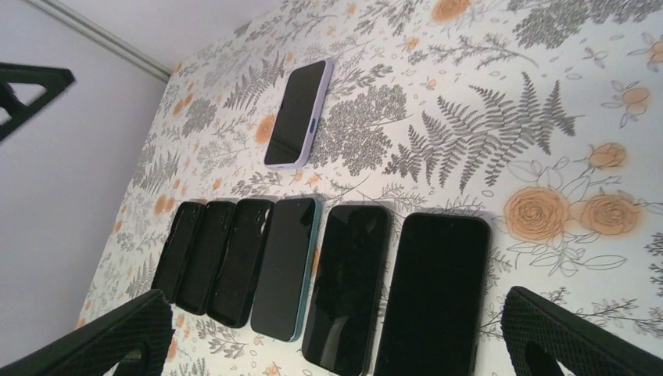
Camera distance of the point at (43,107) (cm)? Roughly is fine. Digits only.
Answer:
29
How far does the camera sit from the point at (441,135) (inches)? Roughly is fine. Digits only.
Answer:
12
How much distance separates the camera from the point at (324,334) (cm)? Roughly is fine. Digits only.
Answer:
30
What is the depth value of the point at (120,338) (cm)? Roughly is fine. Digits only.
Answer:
7
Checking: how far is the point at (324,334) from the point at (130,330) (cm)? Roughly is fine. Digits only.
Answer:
24
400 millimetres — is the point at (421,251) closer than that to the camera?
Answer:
yes
